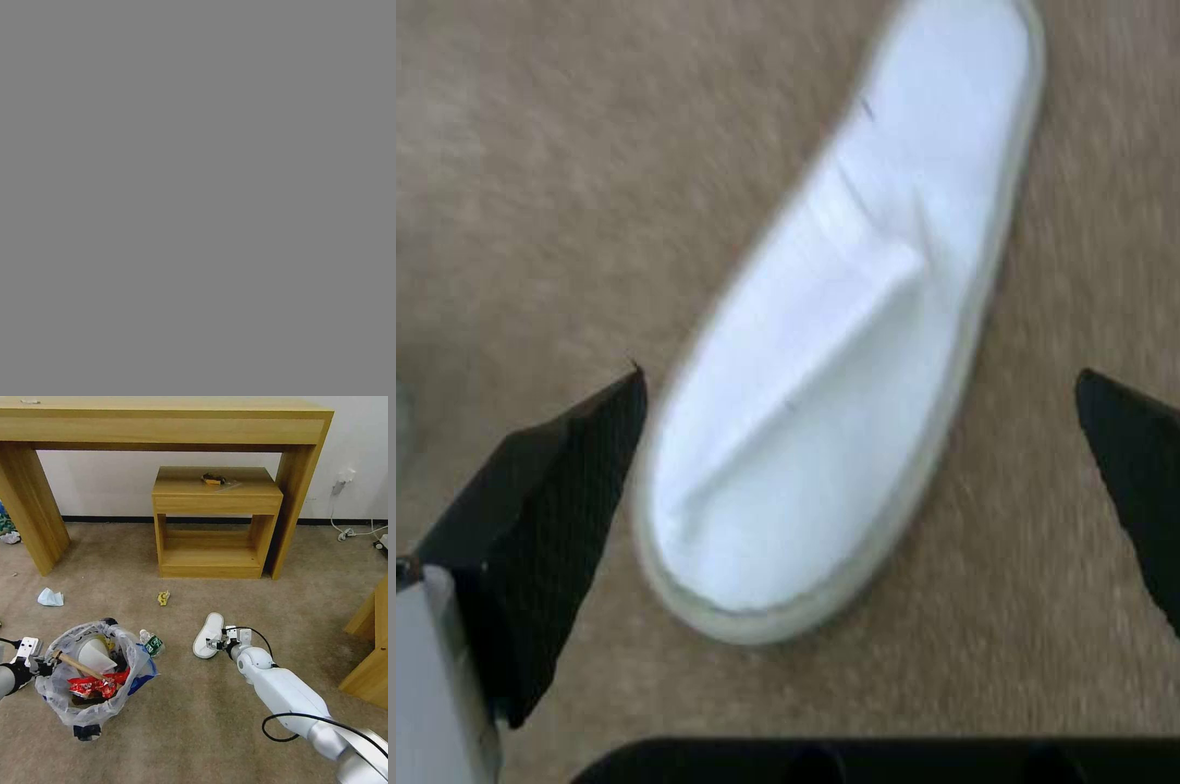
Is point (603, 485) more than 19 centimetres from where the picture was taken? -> no
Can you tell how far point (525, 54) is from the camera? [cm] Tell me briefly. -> Roughly 34.9 centimetres.
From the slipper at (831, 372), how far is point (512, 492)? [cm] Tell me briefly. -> I get 13.4 centimetres.
